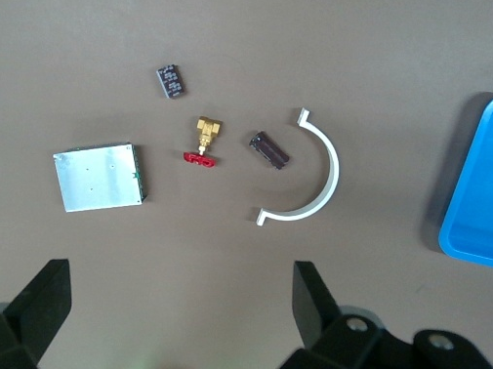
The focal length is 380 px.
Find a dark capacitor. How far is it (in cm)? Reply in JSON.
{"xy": [268, 151], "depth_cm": 58.6}
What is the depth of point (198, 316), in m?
0.672
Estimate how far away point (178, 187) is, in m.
0.631
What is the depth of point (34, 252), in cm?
67.3
